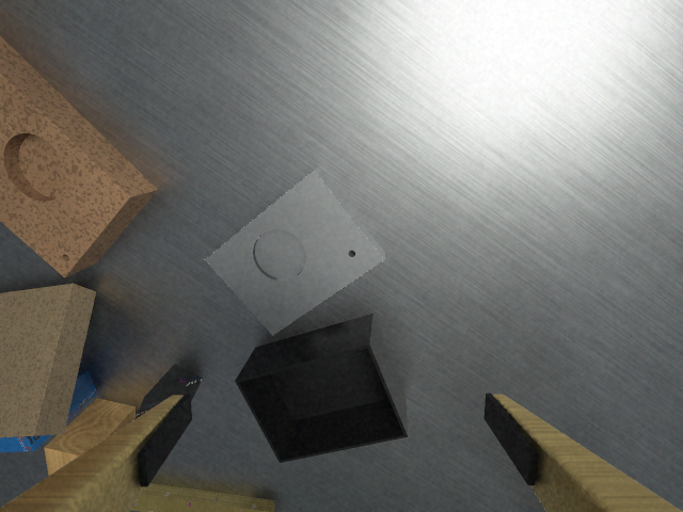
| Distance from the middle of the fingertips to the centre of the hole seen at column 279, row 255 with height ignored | 0.078 meters |
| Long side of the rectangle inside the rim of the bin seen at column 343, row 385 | 0.118 meters |
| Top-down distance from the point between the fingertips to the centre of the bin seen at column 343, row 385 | 0.148 meters |
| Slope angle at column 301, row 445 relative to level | 90° |
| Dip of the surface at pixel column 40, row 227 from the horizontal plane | 0° |
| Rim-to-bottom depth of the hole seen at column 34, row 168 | 0.013 meters |
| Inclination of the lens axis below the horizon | 70° |
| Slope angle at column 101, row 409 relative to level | 90° |
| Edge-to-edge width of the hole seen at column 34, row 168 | 0.052 meters |
